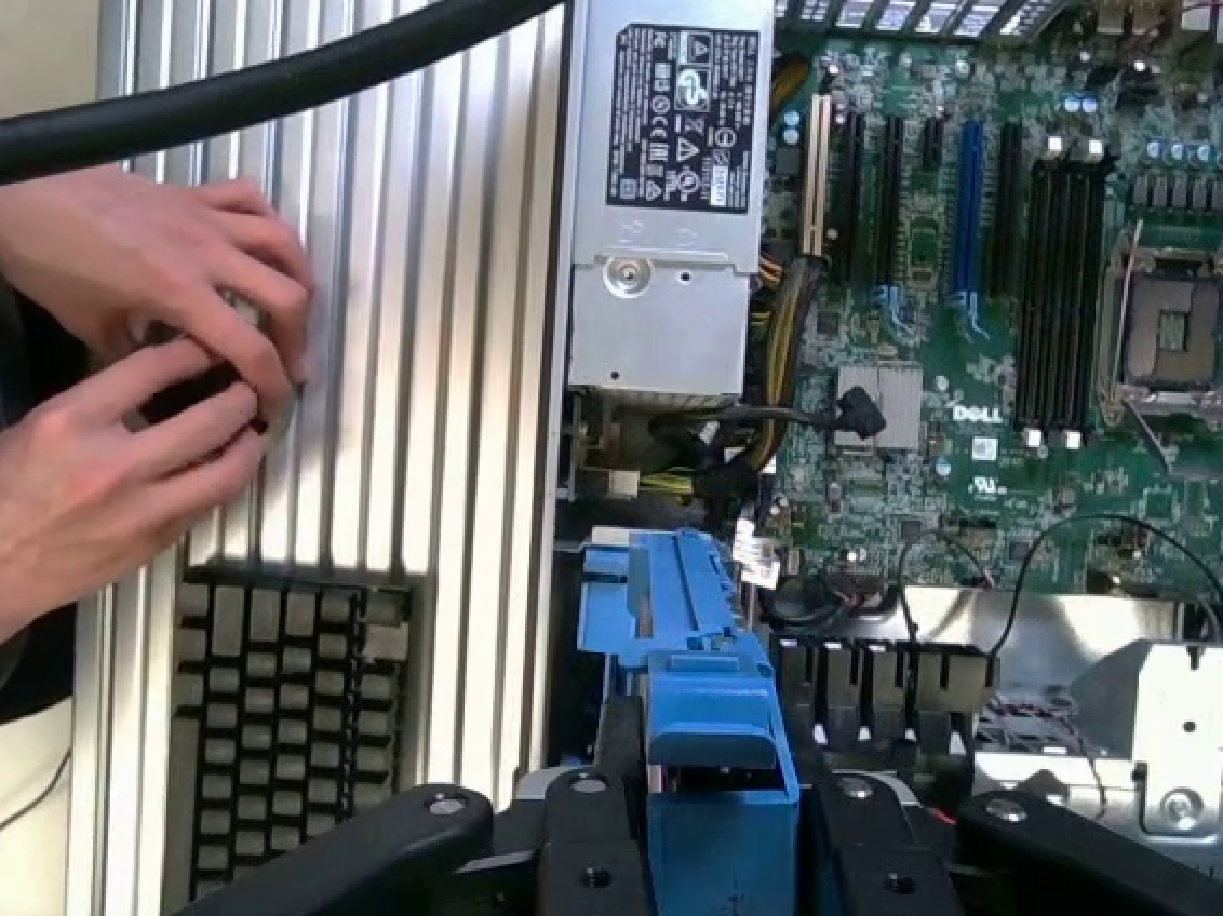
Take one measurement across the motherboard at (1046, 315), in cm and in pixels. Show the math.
Real size ≈ 25.7 cm
Edge pixels: (1046, 44), (1046, 528)
Size in pixels = 528 − 44 = 484 px
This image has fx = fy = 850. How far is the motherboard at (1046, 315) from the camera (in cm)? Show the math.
Distance from the camera = focal length × real size ÷ size in pixels = 850 × 25.7 ÷ 484 = 45.1 cm
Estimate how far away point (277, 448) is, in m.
0.480
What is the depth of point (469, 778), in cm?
47.4
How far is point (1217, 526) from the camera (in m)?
0.457
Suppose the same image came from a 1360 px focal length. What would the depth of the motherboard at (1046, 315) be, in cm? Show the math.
Distance from the camera = focal length × real size ÷ size in pixels = 1360 × 25.7 ÷ 484 = 72.2 cm
